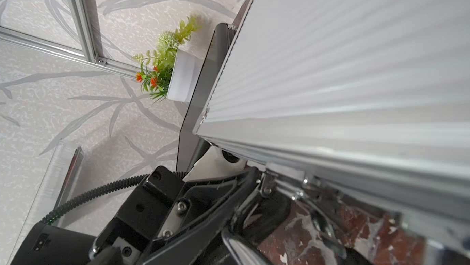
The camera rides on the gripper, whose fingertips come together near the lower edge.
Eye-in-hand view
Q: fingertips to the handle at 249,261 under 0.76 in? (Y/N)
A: Y
